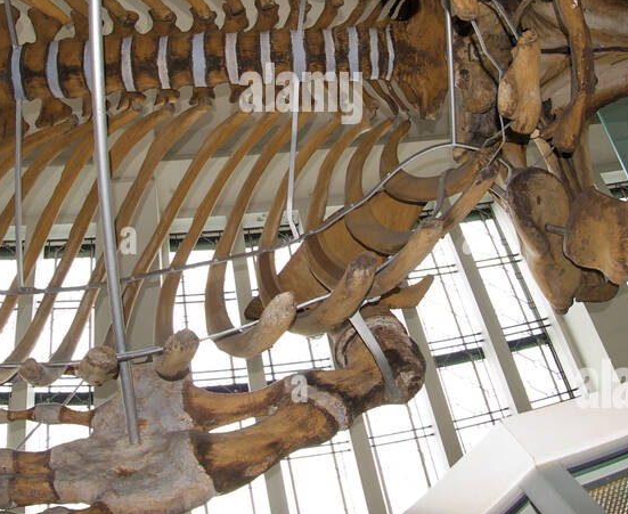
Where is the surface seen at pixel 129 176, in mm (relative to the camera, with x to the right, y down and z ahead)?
(-1898, -845, 8724)

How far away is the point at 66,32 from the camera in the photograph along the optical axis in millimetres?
7705

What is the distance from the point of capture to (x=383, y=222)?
15.8 ft

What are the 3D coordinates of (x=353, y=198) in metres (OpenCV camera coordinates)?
(0.22, -0.33, 4.72)

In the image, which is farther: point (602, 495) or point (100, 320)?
point (100, 320)

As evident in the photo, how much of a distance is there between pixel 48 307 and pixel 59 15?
1606 mm

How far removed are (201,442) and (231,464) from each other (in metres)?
0.17

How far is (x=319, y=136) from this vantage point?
15.6 ft

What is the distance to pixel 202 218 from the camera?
4.58 meters

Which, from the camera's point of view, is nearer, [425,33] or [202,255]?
[425,33]

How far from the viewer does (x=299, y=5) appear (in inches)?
176

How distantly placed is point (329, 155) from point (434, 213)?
103 cm

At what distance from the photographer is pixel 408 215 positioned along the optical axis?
190 inches

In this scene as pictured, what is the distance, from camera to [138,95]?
4.69 metres

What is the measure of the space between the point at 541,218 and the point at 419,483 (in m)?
5.76

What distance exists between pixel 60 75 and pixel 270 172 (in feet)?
14.4

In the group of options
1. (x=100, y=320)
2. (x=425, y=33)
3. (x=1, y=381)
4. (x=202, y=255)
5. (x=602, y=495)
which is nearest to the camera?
(x=602, y=495)

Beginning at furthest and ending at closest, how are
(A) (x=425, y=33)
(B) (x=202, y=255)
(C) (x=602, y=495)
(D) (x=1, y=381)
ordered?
1. (B) (x=202, y=255)
2. (A) (x=425, y=33)
3. (D) (x=1, y=381)
4. (C) (x=602, y=495)

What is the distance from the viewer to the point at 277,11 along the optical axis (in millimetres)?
4838

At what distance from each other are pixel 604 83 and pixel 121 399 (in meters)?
2.81

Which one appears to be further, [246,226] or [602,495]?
[246,226]

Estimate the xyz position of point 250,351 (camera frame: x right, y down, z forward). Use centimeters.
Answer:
(-29, 42, 398)

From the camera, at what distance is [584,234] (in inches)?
164
